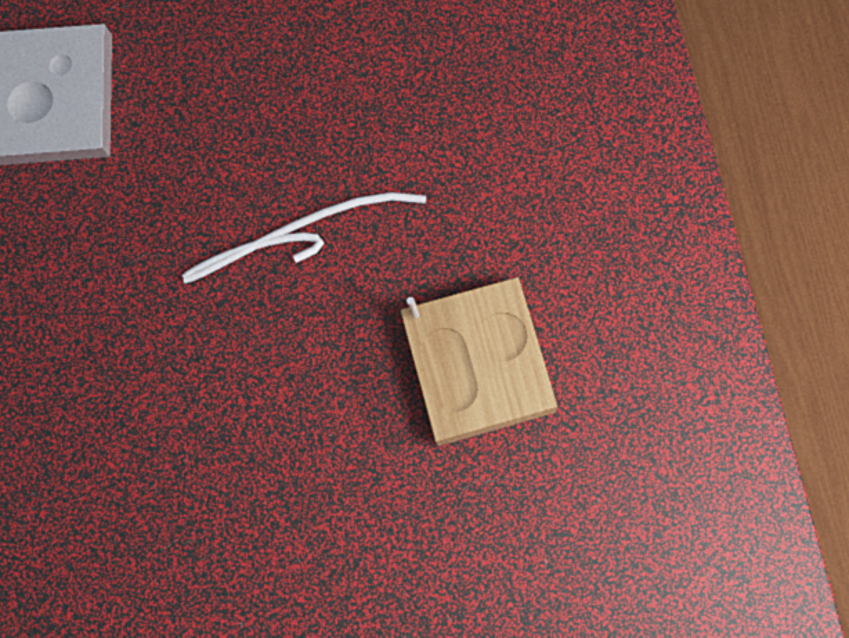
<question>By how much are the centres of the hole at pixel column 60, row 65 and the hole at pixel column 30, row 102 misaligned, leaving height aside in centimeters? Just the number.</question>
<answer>4.1</answer>
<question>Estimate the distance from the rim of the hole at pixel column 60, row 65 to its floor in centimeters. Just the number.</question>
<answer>0.4</answer>
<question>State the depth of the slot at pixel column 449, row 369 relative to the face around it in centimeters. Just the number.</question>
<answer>0.4</answer>
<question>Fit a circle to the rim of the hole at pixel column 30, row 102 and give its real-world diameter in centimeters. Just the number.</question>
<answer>3.9</answer>
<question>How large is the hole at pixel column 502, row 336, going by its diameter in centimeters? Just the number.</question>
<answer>4.0</answer>
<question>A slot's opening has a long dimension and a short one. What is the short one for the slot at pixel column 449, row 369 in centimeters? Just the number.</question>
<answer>3.7</answer>
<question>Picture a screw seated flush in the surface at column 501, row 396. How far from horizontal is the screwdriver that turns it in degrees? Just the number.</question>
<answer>90</answer>
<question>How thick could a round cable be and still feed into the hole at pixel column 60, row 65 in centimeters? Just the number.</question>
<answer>2.0</answer>
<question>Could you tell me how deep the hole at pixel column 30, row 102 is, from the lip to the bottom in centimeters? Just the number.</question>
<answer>0.9</answer>
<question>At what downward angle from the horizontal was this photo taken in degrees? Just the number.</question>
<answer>75</answer>
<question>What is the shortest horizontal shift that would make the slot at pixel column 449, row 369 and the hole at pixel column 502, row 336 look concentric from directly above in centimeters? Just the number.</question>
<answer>4.9</answer>
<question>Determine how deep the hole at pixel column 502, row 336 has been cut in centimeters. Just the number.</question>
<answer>0.3</answer>
